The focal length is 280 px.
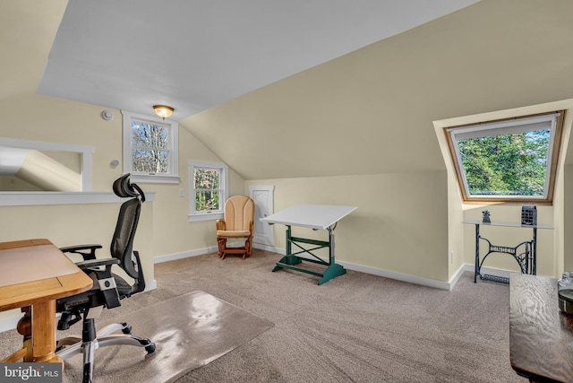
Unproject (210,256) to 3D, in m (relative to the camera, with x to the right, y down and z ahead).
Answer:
(-1.29, 1.12, 4.73)

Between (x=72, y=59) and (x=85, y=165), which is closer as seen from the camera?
(x=72, y=59)

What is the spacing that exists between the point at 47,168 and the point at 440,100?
5.60 m

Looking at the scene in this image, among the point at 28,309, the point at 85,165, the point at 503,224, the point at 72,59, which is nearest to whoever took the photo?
the point at 28,309

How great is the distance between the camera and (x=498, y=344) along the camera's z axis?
6.65 feet

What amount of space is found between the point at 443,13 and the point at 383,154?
1750mm

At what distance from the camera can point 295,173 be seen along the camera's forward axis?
459cm

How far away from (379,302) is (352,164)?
1769 millimetres

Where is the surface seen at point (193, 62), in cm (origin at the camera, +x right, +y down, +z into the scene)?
(-84, -117, 251)

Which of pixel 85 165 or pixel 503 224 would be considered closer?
pixel 503 224

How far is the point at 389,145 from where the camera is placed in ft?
10.6

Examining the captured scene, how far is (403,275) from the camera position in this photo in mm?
3477

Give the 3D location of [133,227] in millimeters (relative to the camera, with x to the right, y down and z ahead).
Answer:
(-1026, 241, 1861)

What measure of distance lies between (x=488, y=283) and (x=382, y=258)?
3.99ft

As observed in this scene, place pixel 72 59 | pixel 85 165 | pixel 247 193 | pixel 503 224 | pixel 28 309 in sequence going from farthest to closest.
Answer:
pixel 247 193, pixel 85 165, pixel 503 224, pixel 72 59, pixel 28 309

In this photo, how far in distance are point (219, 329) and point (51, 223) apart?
1861 mm

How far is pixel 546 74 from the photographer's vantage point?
197 cm

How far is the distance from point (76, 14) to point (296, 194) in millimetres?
3495

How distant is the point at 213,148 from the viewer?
498cm

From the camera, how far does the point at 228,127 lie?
4.20m

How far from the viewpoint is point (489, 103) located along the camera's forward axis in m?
2.36

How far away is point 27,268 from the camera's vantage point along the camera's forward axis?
1.38 m
